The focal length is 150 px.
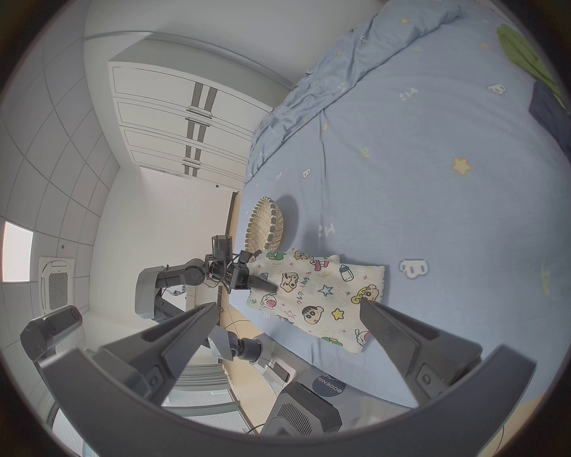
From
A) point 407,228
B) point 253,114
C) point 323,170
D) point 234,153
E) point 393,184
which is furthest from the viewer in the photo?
point 234,153

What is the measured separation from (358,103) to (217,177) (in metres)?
2.114

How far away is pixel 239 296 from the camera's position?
0.845 m

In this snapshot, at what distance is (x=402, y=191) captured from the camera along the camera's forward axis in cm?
25.4

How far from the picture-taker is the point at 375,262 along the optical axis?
279mm

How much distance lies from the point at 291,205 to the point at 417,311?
0.493 m

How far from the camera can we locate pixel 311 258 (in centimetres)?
35.9

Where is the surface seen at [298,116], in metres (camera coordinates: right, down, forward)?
(0.062, -0.532, 0.629)

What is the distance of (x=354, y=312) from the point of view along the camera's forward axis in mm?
252

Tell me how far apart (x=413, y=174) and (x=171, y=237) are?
3698 mm

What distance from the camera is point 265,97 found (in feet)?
3.331

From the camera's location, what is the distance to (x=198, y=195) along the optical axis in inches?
126.86

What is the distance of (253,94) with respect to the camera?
95.4cm

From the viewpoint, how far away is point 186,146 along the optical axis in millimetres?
1427

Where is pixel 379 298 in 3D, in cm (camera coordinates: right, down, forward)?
(17.0, 12.6, 23.7)

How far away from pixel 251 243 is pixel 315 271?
1.503 feet

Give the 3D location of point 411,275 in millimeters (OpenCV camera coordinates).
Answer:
(217, 80, 212)

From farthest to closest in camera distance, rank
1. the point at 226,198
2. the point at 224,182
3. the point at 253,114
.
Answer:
the point at 226,198 > the point at 224,182 > the point at 253,114

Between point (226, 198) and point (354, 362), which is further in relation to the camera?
point (226, 198)

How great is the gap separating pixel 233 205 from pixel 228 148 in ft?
7.402

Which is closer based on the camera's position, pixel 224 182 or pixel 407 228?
pixel 407 228

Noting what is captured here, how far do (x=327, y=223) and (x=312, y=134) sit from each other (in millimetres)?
395

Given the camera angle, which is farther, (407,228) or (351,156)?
(351,156)
